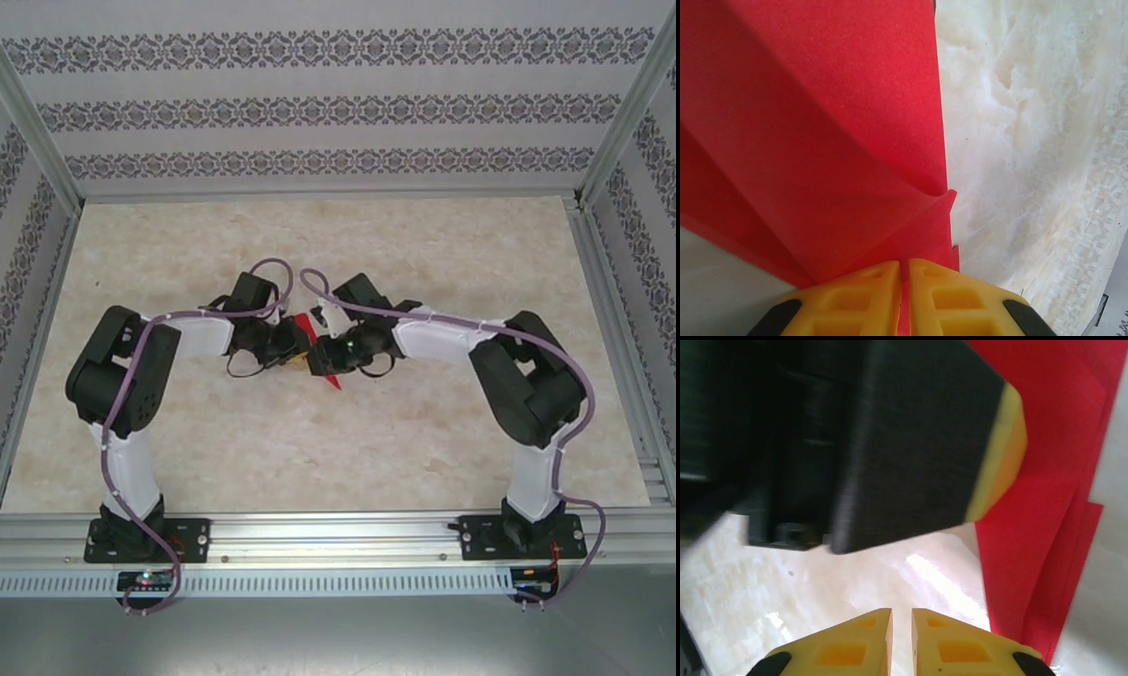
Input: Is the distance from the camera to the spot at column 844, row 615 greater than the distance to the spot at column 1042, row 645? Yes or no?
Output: yes
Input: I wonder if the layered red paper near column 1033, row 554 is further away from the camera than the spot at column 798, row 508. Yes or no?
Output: yes
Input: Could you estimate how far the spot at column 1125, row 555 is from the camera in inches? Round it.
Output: 3
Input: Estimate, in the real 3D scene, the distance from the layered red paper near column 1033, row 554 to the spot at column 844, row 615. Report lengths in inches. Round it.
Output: 4
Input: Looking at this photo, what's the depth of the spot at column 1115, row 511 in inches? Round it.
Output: 4
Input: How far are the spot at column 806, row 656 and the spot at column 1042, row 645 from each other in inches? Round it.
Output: 3
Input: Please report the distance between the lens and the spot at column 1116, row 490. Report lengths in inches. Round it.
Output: 4
